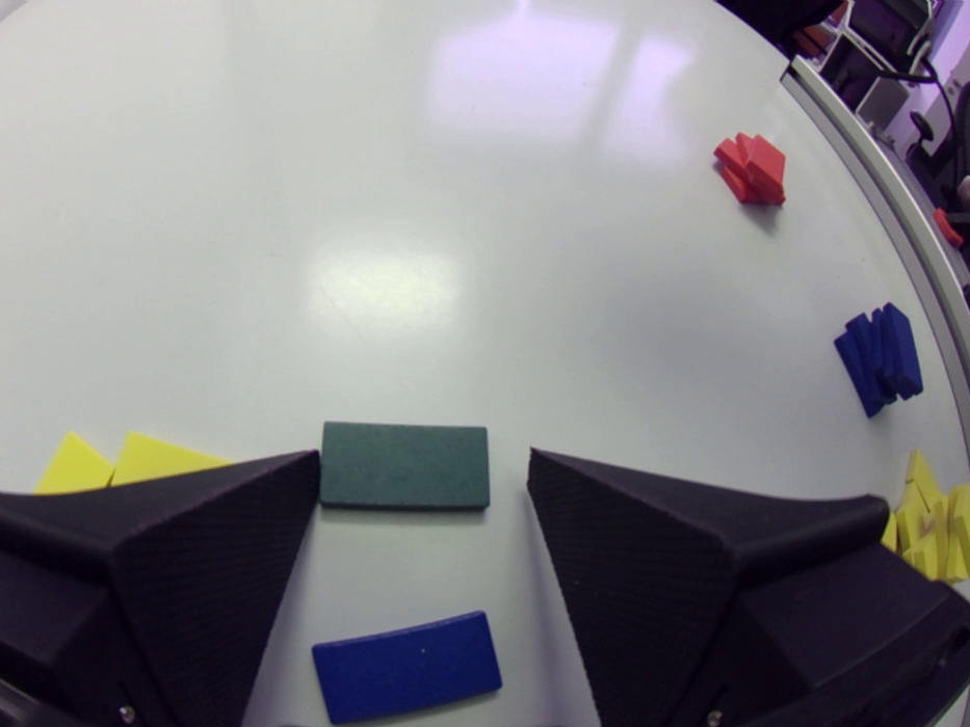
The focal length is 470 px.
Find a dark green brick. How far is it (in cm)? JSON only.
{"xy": [404, 479], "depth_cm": 11.2}
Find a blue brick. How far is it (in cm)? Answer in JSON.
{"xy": [404, 666], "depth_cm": 9.0}
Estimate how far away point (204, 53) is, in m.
0.209
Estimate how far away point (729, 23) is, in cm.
38.5
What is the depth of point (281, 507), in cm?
9.5
